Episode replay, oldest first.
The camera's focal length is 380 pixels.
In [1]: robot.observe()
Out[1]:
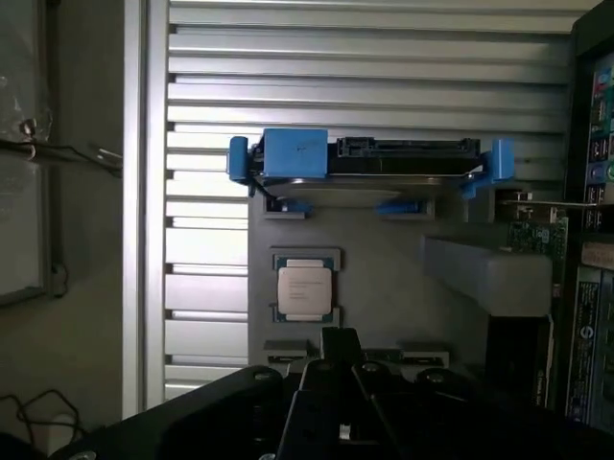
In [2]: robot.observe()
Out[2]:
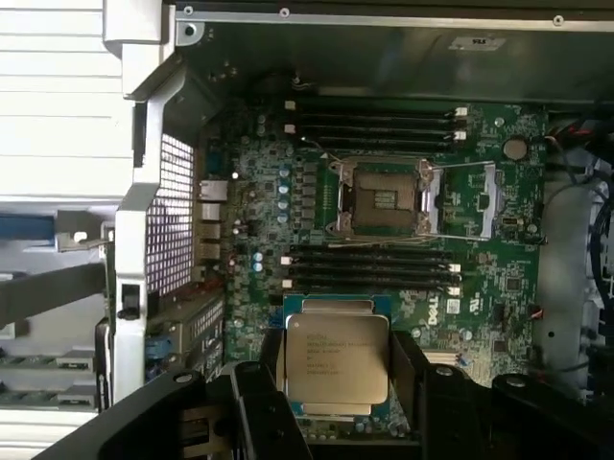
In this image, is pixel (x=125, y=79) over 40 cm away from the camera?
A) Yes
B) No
B
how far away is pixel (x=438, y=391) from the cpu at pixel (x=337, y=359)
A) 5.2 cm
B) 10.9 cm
A
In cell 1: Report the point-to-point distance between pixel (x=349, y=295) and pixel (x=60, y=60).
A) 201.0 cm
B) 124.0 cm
B
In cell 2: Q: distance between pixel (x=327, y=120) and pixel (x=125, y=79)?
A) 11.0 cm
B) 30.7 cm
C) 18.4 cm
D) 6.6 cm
C
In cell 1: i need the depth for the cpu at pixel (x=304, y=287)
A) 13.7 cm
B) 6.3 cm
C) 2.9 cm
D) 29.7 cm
D
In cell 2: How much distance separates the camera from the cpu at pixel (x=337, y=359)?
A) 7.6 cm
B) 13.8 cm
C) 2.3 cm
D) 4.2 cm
B
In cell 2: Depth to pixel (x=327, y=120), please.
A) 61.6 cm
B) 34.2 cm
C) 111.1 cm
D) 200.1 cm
B
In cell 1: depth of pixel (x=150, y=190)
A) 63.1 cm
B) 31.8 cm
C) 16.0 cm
B
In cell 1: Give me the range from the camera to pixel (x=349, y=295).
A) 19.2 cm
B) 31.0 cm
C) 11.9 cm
B
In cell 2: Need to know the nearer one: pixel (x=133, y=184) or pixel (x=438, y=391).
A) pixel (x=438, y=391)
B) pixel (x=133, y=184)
A
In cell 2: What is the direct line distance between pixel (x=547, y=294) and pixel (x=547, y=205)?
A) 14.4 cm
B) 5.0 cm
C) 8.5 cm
C
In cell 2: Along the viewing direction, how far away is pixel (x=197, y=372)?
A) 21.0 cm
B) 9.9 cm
B
